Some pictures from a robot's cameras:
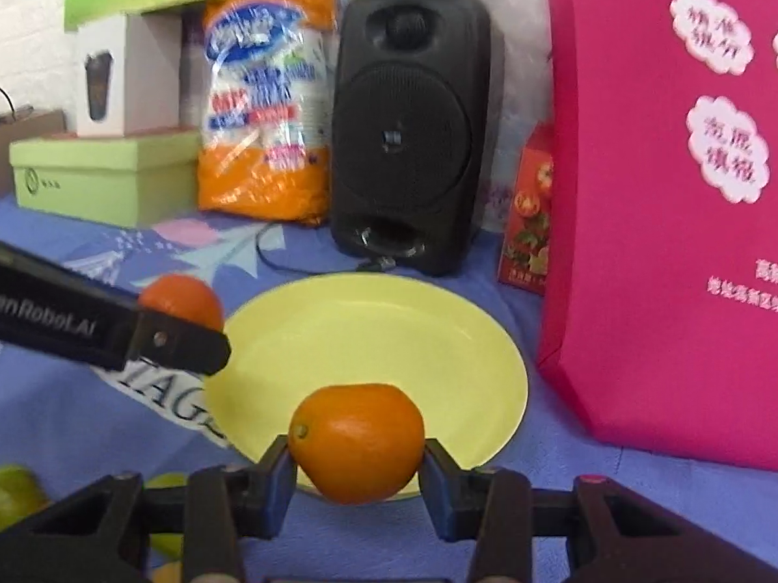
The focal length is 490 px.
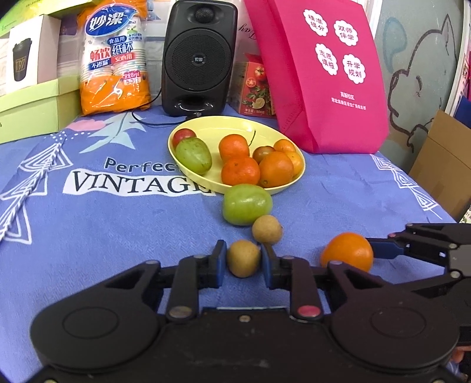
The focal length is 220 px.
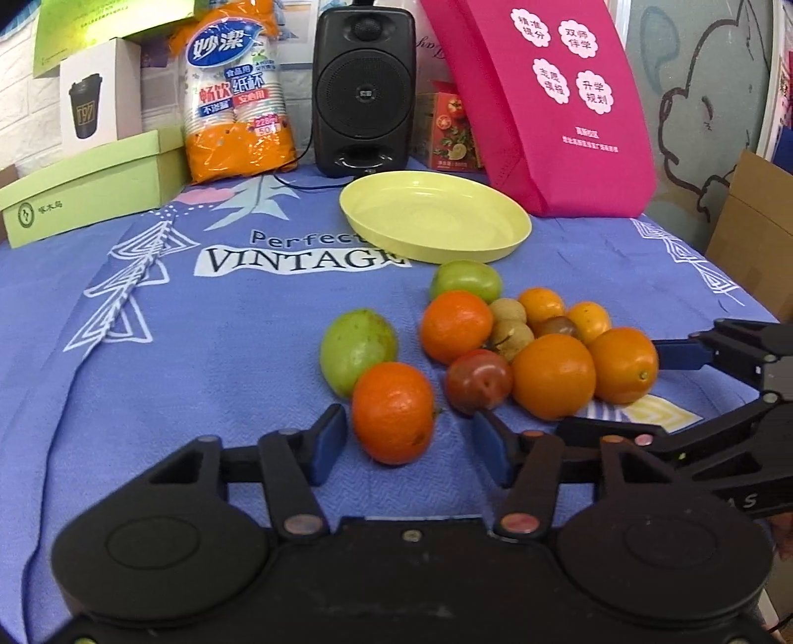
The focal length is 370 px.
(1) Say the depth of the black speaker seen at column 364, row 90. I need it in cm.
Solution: 37.3
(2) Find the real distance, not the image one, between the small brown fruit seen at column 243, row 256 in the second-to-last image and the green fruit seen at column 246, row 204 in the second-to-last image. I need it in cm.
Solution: 5.3
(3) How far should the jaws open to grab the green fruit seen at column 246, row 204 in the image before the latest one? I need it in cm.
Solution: 4.4
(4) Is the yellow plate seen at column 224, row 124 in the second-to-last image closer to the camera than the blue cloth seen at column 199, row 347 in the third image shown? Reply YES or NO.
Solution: NO
